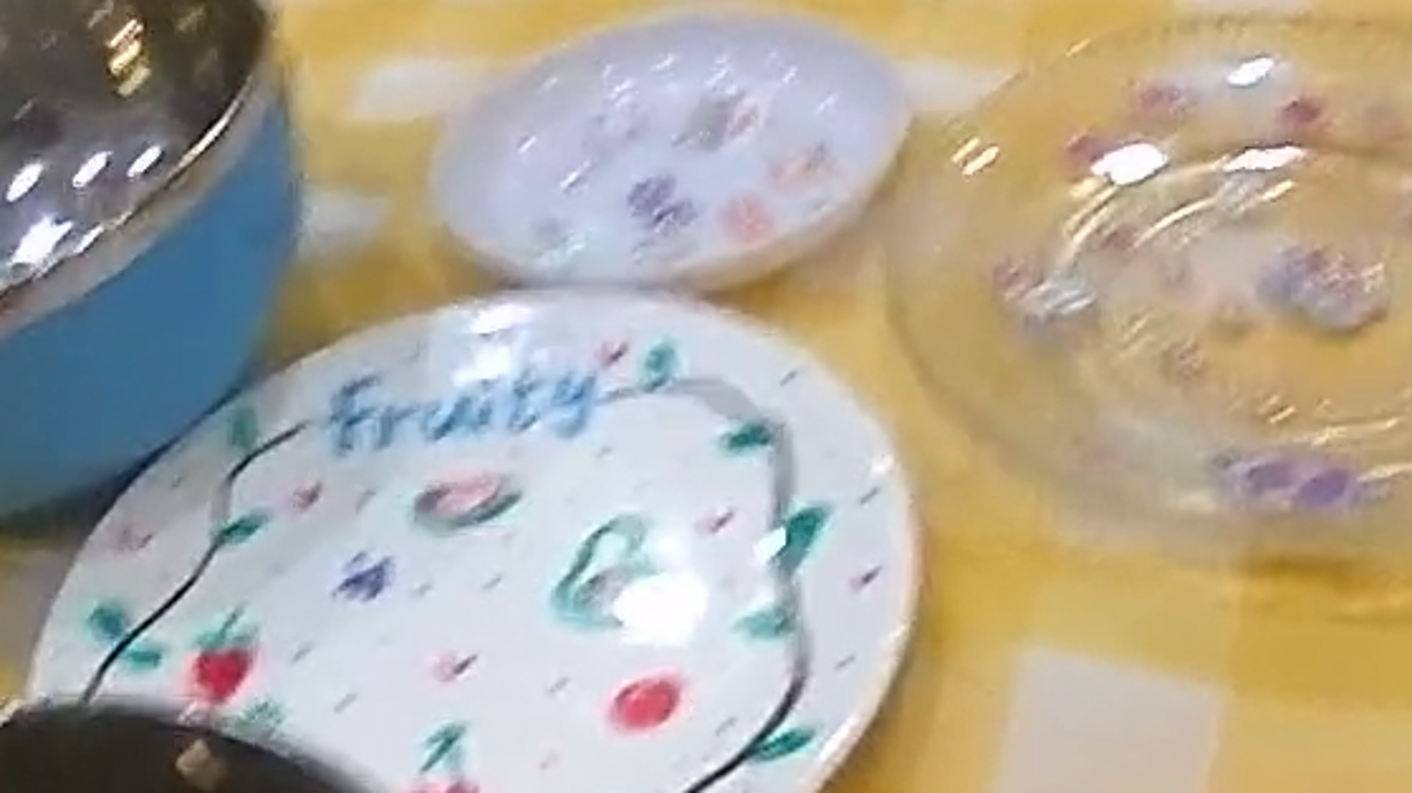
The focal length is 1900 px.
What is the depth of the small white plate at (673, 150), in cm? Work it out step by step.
Actual size ≈ 10.0 cm
Opposite edges: (433, 152), (900, 152)
Size in the image = 900 - 433 = 467 px
Depth = focal length · actual size / size in the image = 1900 · 10.0 / 467 = 40.7 cm
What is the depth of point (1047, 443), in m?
0.310
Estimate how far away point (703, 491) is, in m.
0.326
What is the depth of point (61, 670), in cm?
32.7
